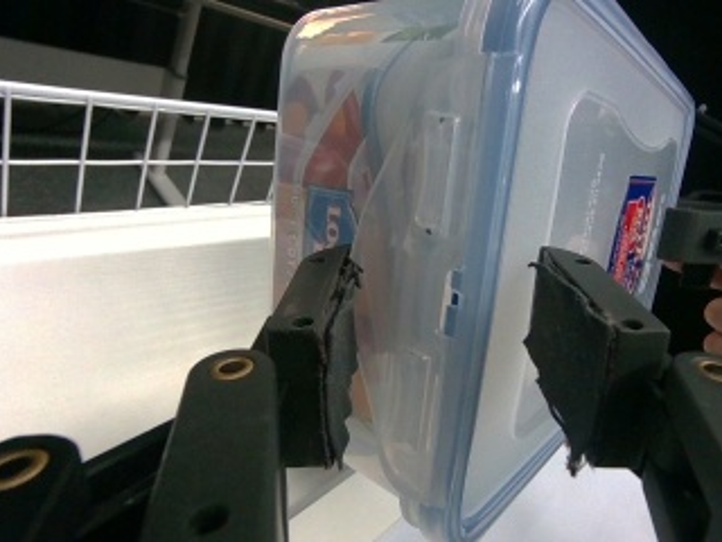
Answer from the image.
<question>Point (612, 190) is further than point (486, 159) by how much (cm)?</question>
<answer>about 9.4 cm</answer>
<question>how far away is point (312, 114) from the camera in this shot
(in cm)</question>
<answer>about 13.2 cm</answer>
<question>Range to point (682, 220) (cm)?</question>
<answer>about 20.2 cm</answer>
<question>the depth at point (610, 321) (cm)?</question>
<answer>about 7.4 cm</answer>
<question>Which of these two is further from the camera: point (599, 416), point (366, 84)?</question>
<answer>point (366, 84)</answer>
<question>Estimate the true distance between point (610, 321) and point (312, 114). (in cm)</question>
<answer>about 9.2 cm</answer>
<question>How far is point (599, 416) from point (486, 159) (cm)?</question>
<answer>about 4.8 cm</answer>
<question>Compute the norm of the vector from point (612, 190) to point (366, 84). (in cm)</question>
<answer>about 12.0 cm</answer>
